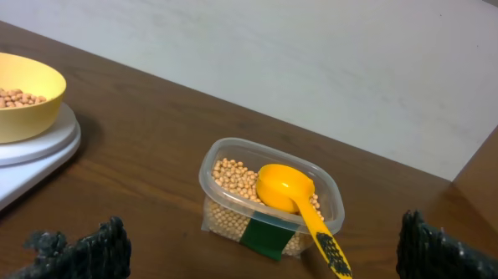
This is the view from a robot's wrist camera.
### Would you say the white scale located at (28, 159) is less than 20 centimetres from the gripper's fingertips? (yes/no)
no

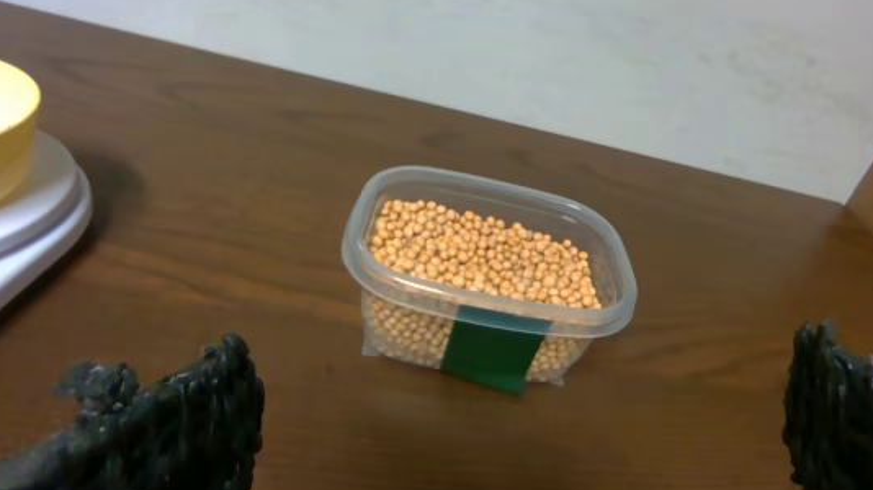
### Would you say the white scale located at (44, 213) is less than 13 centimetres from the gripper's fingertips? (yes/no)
no

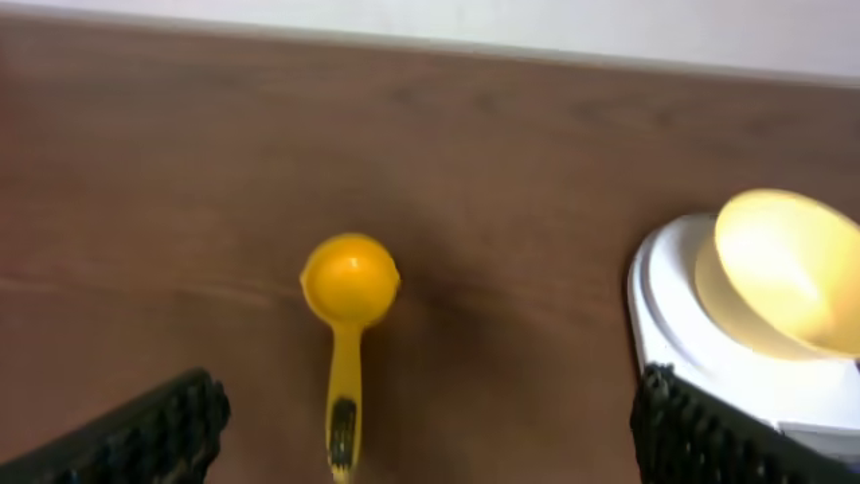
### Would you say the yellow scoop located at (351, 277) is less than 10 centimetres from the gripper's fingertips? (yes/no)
no

